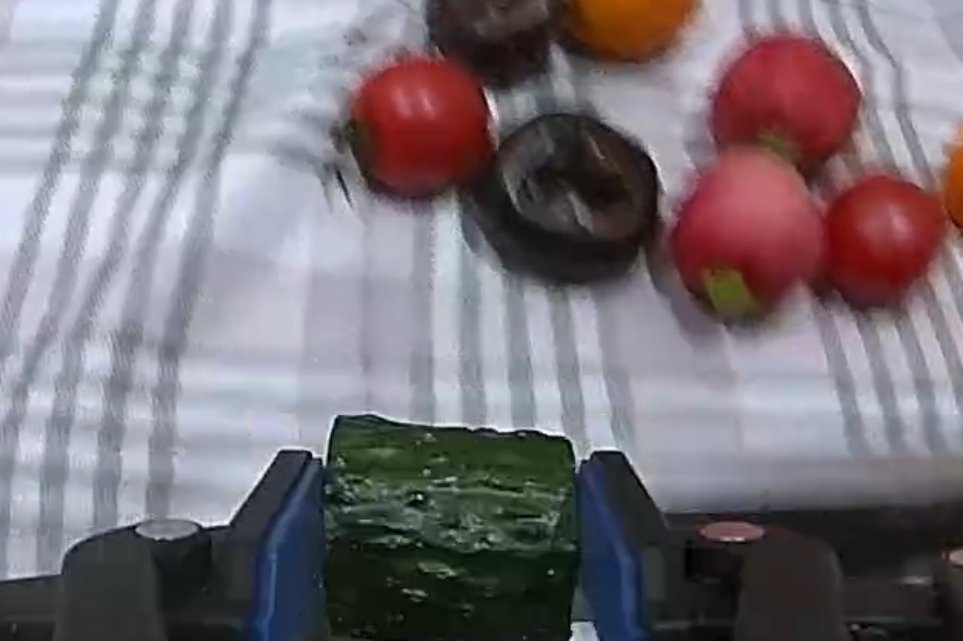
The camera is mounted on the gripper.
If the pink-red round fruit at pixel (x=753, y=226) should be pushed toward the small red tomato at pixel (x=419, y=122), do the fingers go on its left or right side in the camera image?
Right.
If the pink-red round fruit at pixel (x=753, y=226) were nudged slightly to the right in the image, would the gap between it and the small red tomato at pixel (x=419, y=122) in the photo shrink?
No.
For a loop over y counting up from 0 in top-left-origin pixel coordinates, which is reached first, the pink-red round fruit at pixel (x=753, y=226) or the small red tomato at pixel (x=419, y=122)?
The small red tomato.
